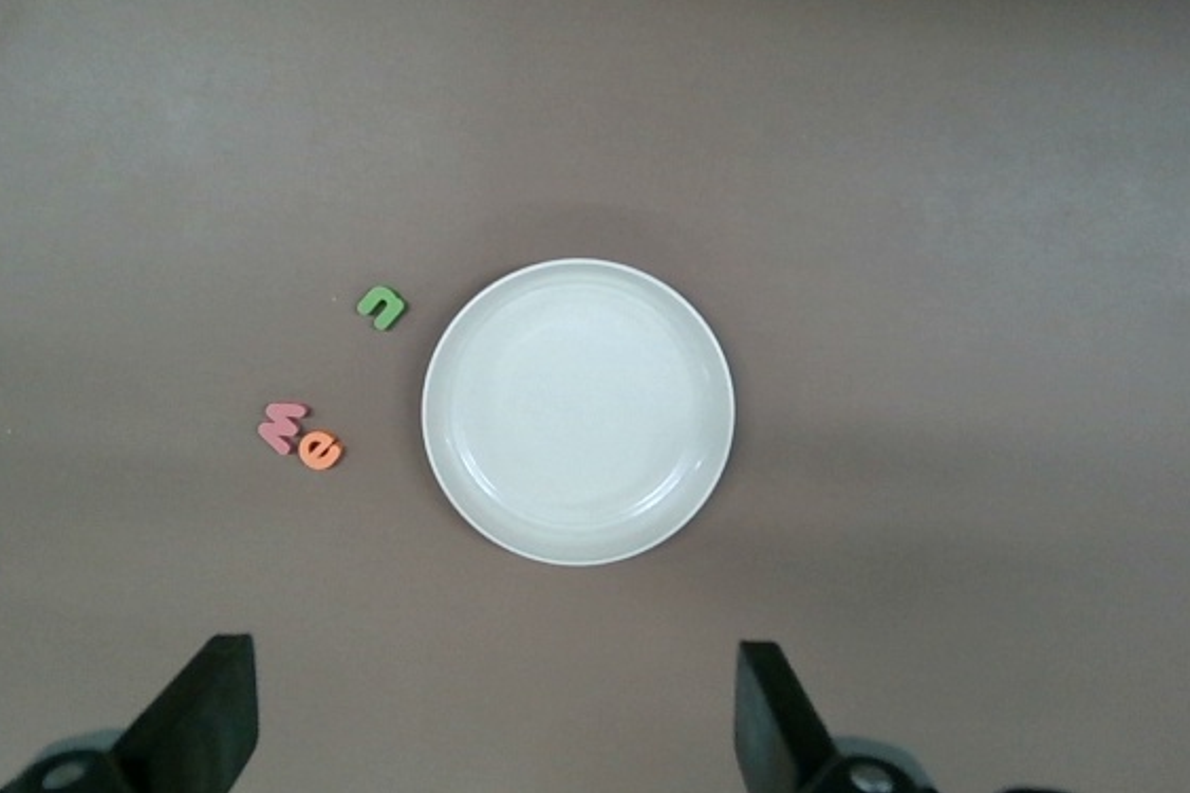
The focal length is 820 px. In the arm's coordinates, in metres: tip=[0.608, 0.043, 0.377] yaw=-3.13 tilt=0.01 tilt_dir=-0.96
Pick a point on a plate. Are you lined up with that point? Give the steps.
Plate: pixel (578, 409)
Going straight down, the gripper lands at: (538, 390)
Offset right in the picture ~ 0.026 m
Offset up in the picture ~ -0.012 m
Picture right, in the arm's axes = (cos(yaw), sin(yaw)) = (cos(-3.13), sin(-3.13)) = (-1.000, -0.012)
Picture up, in the arm's axes = (-sin(yaw), cos(yaw)) = (0.012, -1.000)
Move = offset right * picture right + offset up * picture up = 0.026 * (-1.000, -0.012) + (-0.012) * (0.012, -1.000) = (-0.026, 0.012) m
Goal = tip + move = (0.608, 0.043) + (-0.026, 0.012) = (0.582, 0.055) m
Length of the move = sqrt((-0.026)**2 + 0.012**2) = 0.029 m
Lined up (within 0.02 m)? 0.029 >= 0.02, so no
